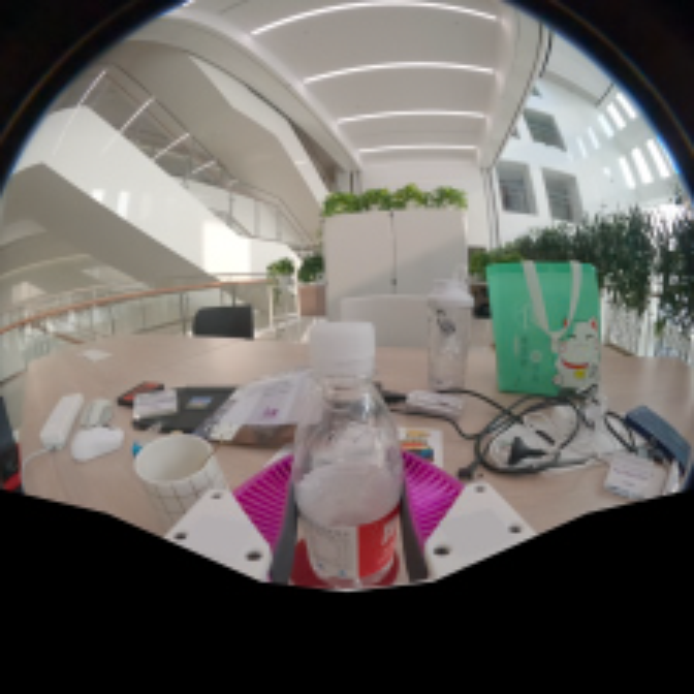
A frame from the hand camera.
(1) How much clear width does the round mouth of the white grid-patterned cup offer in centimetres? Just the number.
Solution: 7.6
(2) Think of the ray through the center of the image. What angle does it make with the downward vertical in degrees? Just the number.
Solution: 76
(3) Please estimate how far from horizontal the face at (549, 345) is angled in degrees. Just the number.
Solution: 90
